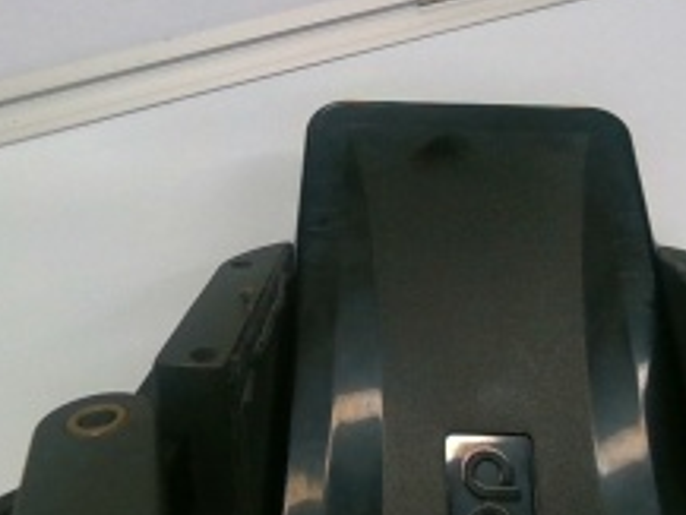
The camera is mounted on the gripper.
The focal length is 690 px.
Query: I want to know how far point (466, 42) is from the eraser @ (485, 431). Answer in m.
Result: 0.104 meters.
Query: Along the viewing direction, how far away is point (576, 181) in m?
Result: 0.096 meters.
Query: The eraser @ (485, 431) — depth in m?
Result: 0.077 meters.
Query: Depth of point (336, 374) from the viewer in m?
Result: 0.083 meters.
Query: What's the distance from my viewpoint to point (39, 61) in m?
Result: 0.171 meters.
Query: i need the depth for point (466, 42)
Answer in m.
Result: 0.155 meters.
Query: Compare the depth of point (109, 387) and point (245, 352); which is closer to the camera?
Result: Point (245, 352).
